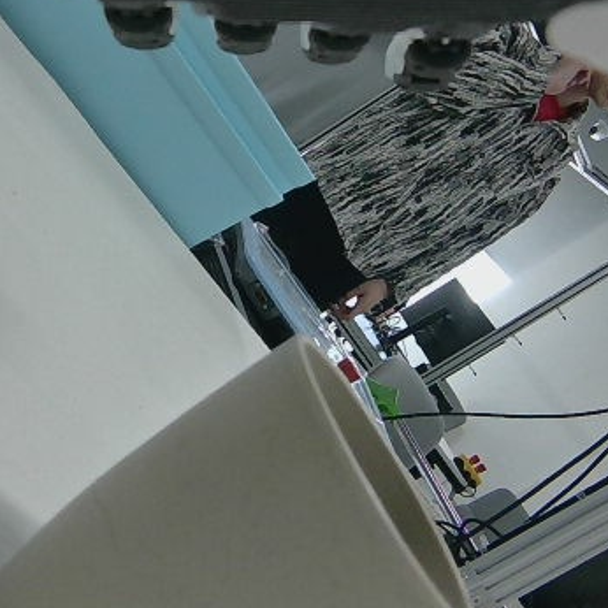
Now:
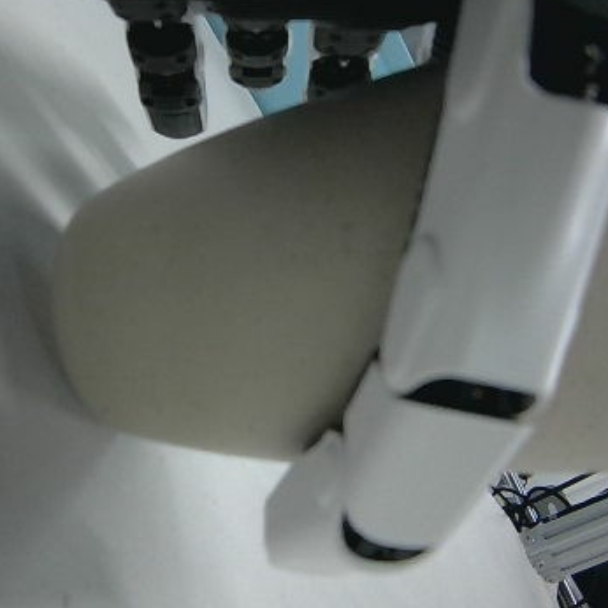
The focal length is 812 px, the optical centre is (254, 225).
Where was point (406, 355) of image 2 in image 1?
out of view
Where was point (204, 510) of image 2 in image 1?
out of view
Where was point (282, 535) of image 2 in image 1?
out of view
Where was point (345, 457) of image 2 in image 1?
out of view
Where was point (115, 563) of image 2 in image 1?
out of view
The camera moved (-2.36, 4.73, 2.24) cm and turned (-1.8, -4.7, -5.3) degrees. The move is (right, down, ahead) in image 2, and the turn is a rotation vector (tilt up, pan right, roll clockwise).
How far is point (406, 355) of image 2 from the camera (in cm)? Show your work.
Match in image 1: out of view, so can't triangulate
Estimated depth ≈ 8.8 cm
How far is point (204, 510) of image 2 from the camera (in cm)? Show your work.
Match in image 1: out of view, so can't triangulate
Estimated depth ≈ 19.7 cm
